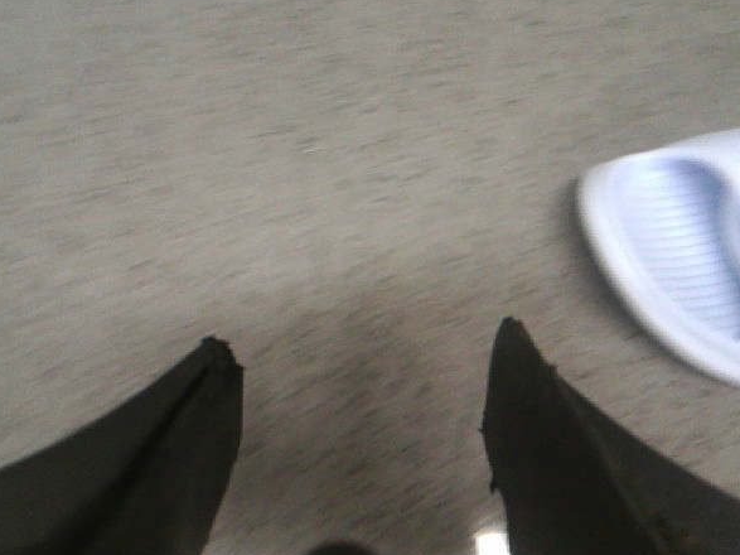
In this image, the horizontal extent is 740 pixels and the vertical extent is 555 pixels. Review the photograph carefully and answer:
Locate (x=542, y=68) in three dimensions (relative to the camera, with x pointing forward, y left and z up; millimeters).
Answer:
(284, -80, 97)

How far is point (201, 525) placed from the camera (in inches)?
3.96

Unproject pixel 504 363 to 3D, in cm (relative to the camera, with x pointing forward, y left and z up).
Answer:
(11.7, -2.5, -1.6)

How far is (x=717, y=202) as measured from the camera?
0.767 ft

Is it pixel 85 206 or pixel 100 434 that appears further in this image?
pixel 85 206

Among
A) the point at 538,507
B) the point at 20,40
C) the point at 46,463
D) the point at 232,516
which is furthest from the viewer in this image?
the point at 20,40

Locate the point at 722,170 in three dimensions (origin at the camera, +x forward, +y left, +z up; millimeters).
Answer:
(227, -130, 39)

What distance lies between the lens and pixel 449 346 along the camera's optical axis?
24.1 cm

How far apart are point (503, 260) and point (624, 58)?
122 millimetres

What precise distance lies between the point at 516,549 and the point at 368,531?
0.407ft

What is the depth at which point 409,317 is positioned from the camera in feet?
0.799

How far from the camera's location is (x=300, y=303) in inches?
9.56

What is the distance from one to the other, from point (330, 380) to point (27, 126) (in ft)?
0.545

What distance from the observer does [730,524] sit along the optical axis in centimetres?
6.8

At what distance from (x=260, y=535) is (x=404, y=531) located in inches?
1.94

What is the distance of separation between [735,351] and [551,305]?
2.55 inches

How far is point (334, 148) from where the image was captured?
0.265 m

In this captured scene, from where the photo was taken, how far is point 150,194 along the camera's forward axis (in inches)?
9.98

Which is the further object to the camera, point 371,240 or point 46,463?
point 371,240

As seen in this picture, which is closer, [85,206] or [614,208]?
[614,208]

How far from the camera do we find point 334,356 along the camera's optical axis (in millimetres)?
237

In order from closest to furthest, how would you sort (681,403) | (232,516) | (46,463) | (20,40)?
(46,463)
(232,516)
(681,403)
(20,40)

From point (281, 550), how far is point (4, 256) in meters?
0.152
